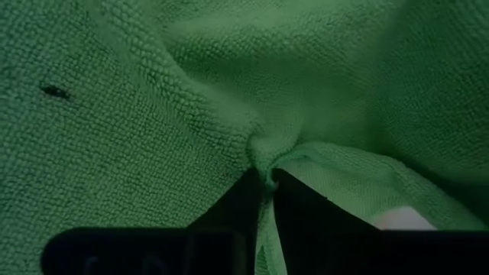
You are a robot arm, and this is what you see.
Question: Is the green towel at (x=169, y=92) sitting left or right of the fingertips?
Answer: left

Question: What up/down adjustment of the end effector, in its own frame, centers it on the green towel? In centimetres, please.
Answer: 4.1 cm up

